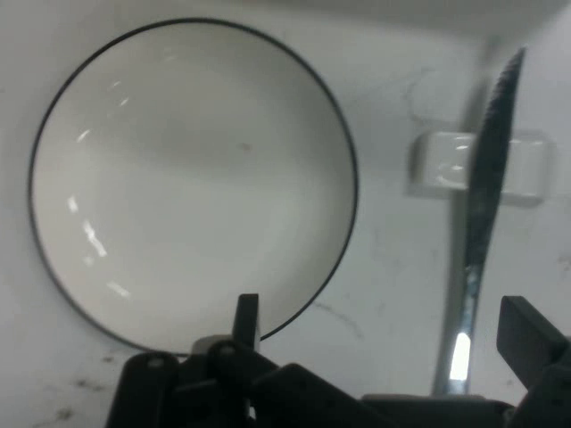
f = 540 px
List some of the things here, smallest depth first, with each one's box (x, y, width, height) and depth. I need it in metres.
- silver knife: [444, 48, 81, 346]; 0.279 m
- white plate: [30, 20, 327, 333]; 0.309 m

